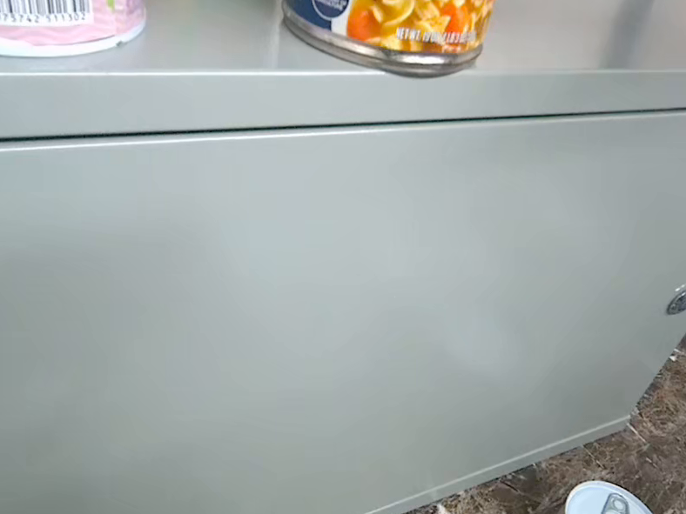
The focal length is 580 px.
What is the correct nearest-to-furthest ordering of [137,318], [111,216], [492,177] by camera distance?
[111,216]
[137,318]
[492,177]

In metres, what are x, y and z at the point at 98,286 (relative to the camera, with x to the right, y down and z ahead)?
(-0.092, 0.010, 0.220)

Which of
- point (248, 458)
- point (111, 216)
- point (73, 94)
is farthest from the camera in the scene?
point (248, 458)

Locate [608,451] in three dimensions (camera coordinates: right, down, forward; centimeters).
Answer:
(25.0, 17.1, 54.9)

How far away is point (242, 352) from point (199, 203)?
85mm

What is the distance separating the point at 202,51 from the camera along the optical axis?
0.196 meters

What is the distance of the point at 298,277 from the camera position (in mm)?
260

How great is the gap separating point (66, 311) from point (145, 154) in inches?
2.71

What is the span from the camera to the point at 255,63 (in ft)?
0.648

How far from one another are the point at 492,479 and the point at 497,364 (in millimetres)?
166

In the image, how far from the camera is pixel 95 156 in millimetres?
189

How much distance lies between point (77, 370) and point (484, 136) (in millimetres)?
195

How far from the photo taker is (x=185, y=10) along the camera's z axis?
0.222 metres

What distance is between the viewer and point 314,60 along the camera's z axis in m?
0.209

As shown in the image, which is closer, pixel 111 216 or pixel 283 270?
pixel 111 216

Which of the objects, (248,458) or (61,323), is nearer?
(61,323)

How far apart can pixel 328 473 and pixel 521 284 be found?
0.548ft

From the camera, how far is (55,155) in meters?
0.184

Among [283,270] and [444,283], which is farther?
[444,283]

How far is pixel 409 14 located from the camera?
20.3 centimetres

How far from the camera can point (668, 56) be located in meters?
0.297

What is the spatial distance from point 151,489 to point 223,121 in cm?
20.2

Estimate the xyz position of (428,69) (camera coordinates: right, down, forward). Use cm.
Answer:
(3.3, -6.7, 22.0)
